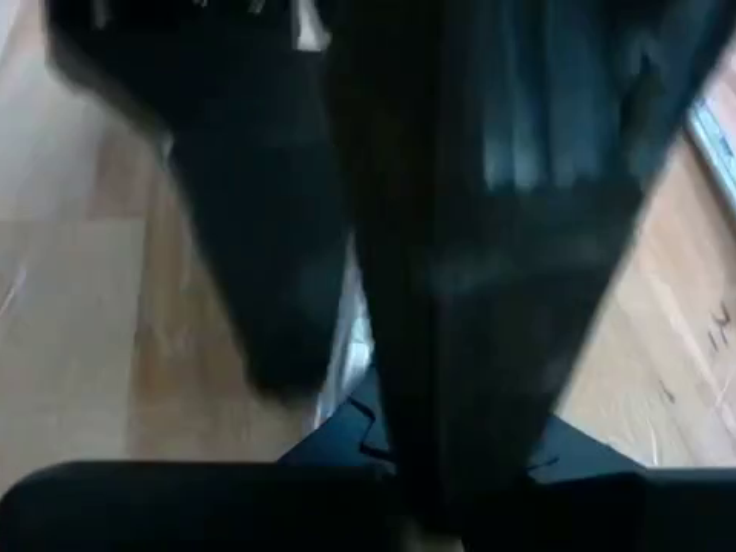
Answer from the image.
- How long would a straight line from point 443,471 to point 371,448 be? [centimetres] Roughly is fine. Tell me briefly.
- Just about 1cm.
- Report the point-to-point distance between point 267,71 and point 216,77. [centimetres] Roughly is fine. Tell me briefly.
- Looks like 1cm.
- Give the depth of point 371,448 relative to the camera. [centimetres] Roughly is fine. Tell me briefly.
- Roughly 6cm from the viewpoint.
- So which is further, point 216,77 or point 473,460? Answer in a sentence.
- Point 216,77 is further away.
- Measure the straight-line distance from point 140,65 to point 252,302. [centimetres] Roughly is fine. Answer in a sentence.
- My estimate is 5cm.
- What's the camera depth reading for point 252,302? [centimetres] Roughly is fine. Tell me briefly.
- 10cm, roughly.
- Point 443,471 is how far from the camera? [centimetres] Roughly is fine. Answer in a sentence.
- The camera is 6cm from point 443,471.
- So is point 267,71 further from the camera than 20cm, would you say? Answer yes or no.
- No.
